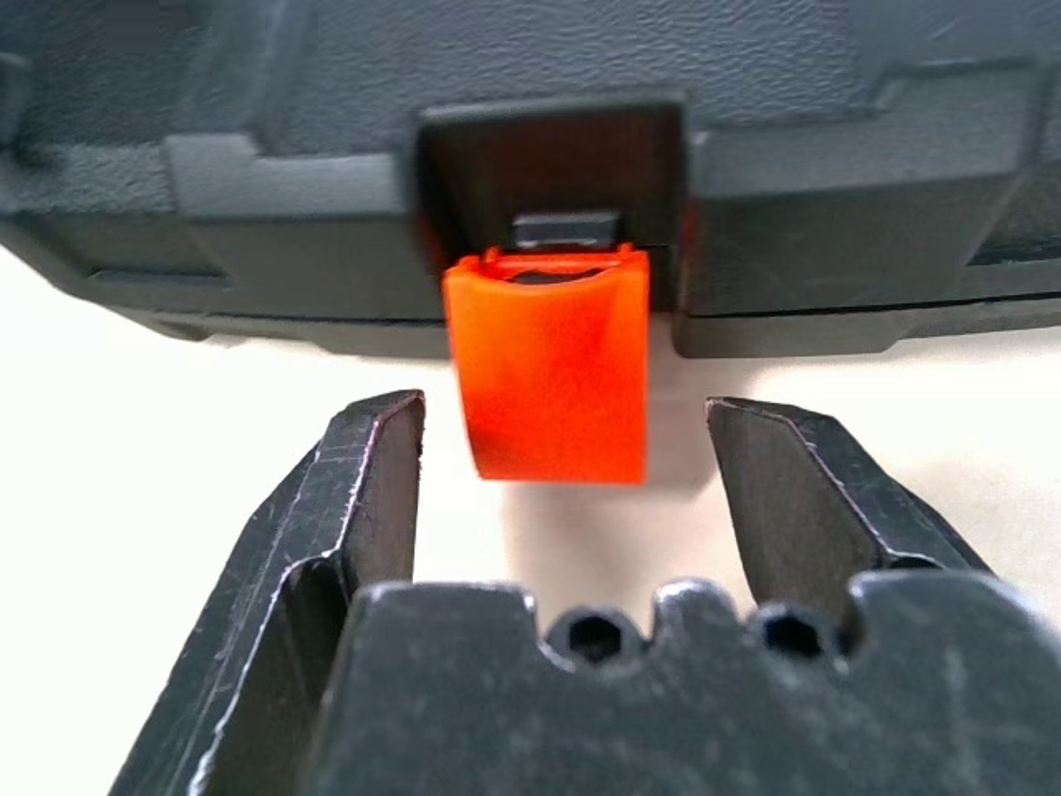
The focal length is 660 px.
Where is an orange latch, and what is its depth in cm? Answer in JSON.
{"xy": [547, 327], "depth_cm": 8.9}
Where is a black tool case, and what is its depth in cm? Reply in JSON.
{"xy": [831, 173], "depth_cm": 7.5}
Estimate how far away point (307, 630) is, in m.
0.062
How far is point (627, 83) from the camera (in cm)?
7.9
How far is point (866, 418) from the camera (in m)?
0.117
